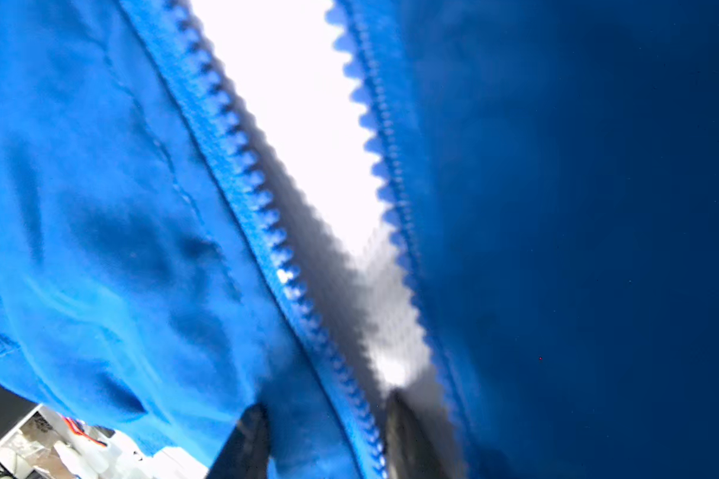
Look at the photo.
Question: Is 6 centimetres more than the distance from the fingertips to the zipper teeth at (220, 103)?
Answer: No.

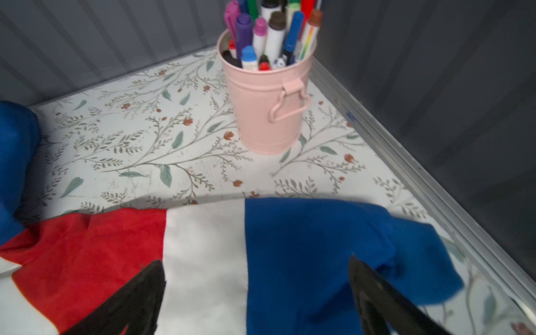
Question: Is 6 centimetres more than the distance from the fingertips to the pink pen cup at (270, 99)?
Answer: No.

